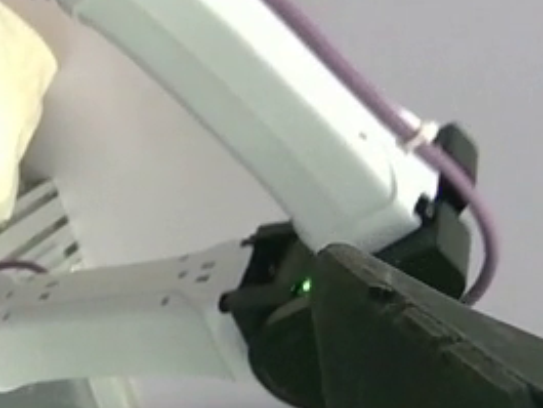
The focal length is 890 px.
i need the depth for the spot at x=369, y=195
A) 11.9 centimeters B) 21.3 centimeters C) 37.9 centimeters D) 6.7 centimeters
C
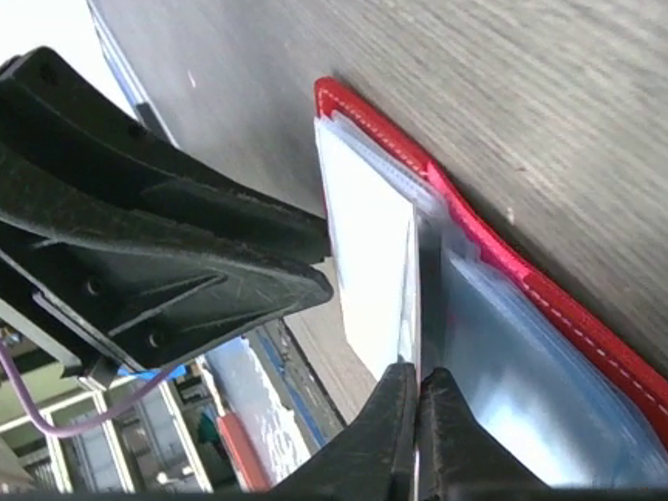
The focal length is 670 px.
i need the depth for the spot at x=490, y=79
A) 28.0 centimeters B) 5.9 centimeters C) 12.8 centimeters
C
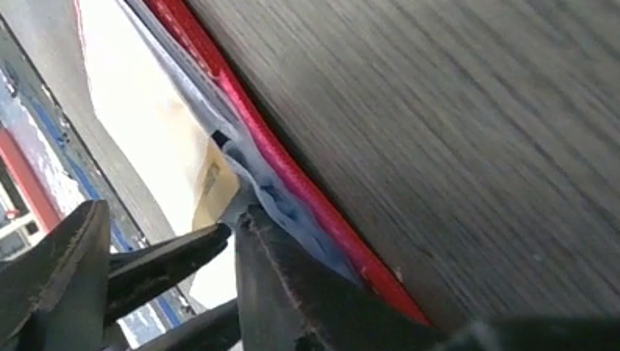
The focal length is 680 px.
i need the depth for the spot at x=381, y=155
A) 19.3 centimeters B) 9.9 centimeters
B
